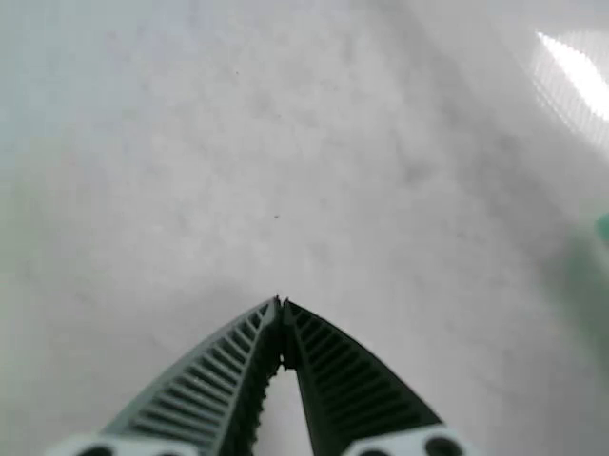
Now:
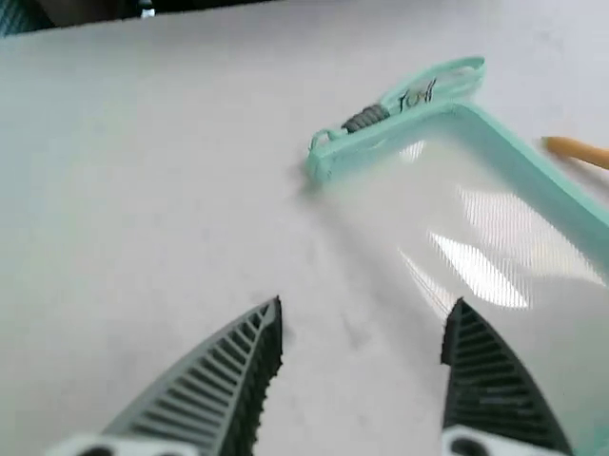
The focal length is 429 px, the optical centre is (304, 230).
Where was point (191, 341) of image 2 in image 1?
[162, 163]
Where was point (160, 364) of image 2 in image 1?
[121, 191]
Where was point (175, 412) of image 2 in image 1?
on the gripper
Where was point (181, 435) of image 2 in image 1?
on the gripper
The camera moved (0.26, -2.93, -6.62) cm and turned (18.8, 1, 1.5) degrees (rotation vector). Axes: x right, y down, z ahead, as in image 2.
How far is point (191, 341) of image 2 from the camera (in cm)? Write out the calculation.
In image 1: (162, 163)
Lens distortion: small
Without the rotation = (162, 163) rotated by (-18.8, -1, -1.5) degrees = (153, 309)
Shift in x = 153 − 191 = -38 px
Pixels from centre = 153 − 304 = -151 px
Depth = (focal length × move right − pixels from centre × move ahead) / shift = (429 × 0.26 − (-151) × (-6.62)) / (-38) = (111.54 − 999.62) / (-38) = -888.08 / (-38) = 23.4 cm
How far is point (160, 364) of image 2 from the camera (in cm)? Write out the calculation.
In image 1: (121, 191)
Lens distortion: small
Without the rotation = (121, 191) rotated by (-18.8, -1, -1.5) degrees = (108, 339)
Shift in x = 108 − 160 = -52 px
Pixels from centre = 108 − 304 = -196 px
Depth = (focal length × move right − pixels from centre × move ahead) / shift = (429 × 0.26 − (-196) × (-6.62)) / (-52) = (111.54 − 1297.52) / (-52) = -1185.98 / (-52) = 22.8 cm
